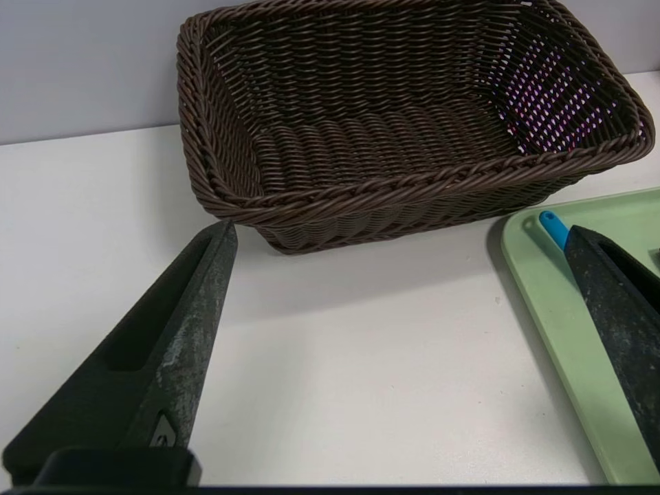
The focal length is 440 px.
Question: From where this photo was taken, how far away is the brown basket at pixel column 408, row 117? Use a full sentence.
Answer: The estimated depth of the brown basket at pixel column 408, row 117 from the camera is 40.8 cm.

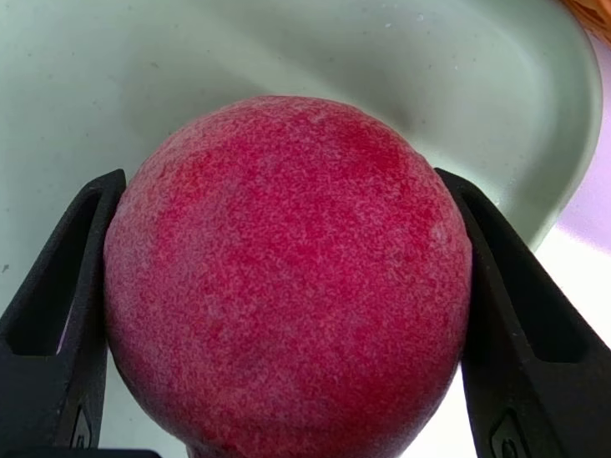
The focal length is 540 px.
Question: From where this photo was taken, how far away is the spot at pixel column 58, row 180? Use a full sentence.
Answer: The estimated depth of the spot at pixel column 58, row 180 from the camera is 12.5 cm.

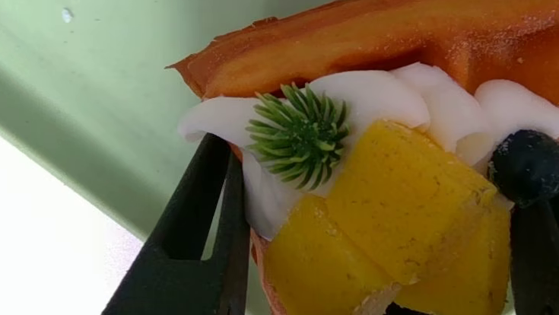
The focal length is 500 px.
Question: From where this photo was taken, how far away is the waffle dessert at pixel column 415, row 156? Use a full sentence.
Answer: The estimated depth of the waffle dessert at pixel column 415, row 156 from the camera is 8.0 cm.

